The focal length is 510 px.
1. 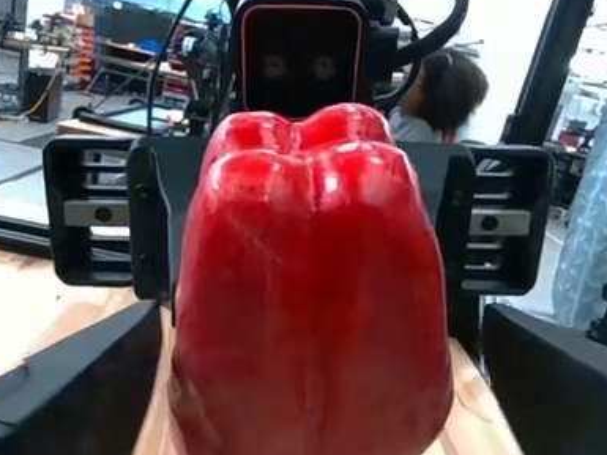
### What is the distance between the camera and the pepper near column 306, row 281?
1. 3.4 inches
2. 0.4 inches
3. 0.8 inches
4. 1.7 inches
1. 3.4 inches

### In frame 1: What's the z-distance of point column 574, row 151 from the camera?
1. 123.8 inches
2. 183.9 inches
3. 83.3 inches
2. 183.9 inches

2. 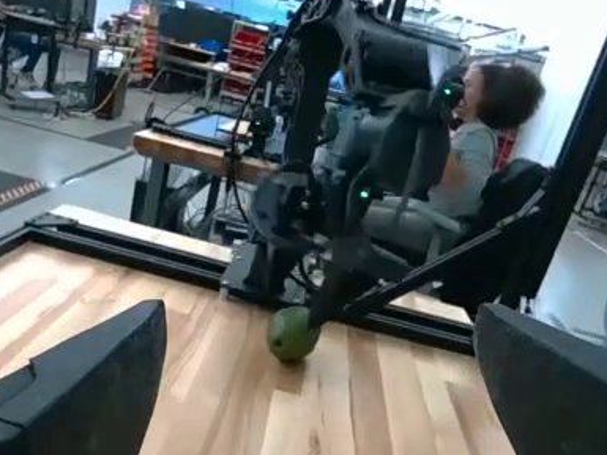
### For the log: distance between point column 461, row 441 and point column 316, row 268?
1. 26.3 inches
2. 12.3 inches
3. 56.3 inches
2. 12.3 inches

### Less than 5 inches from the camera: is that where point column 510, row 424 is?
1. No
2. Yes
2. Yes

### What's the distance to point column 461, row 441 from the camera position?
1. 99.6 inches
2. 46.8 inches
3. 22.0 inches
3. 22.0 inches

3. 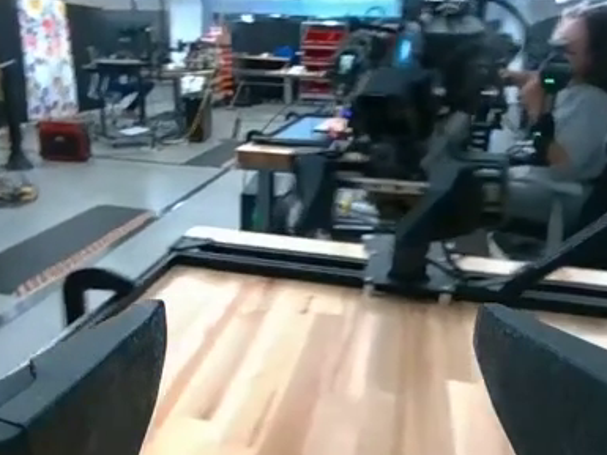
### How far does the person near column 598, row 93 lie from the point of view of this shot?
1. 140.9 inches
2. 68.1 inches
2. 68.1 inches

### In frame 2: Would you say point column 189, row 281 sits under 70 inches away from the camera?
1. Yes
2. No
1. Yes

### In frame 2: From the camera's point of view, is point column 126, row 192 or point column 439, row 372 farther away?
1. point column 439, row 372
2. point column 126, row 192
2. point column 126, row 192

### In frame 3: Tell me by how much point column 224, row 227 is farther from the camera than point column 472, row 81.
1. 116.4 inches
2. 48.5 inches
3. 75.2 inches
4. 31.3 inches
1. 116.4 inches

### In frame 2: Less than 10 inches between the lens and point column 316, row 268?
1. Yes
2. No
2. No

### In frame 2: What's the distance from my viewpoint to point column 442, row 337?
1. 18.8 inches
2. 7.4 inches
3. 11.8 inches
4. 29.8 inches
4. 29.8 inches

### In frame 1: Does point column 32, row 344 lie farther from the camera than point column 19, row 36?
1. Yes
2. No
2. No

